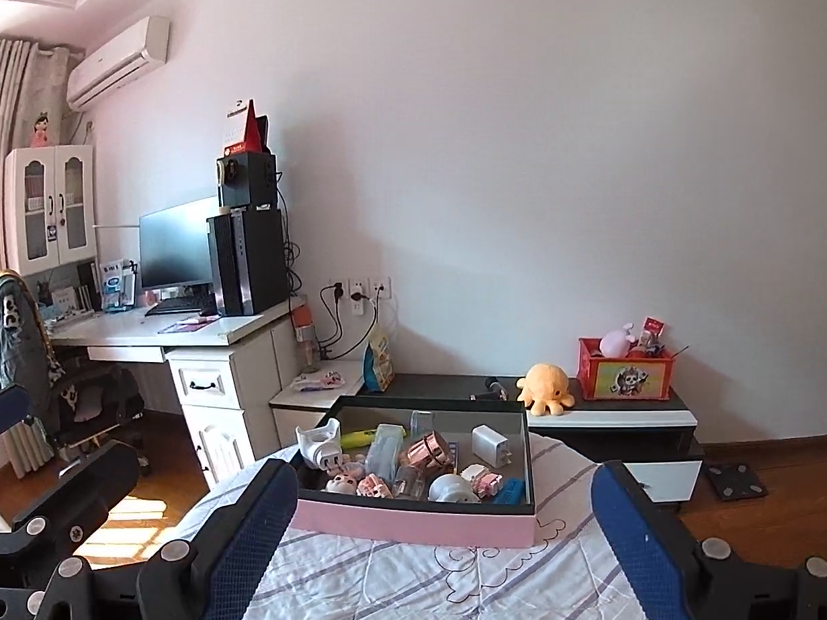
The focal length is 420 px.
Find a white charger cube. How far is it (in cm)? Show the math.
Pixel: (492, 447)
Opposite edges: (471, 433), (510, 460)
Apparent size = √((510 − 471)² + (460 − 433)²) = 47 px
True size ≈ 6.2 cm
Depth = focal length × true size / apparent size = 420 × 6.2 / 47 = 55.4 cm
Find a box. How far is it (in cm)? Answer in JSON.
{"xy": [413, 517], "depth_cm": 38.9}
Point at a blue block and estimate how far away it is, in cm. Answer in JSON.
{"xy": [510, 492], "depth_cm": 45.4}
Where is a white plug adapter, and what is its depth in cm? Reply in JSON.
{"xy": [320, 443], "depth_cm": 45.5}
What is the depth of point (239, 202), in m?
1.26
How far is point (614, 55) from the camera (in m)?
1.16
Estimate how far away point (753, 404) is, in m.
1.48
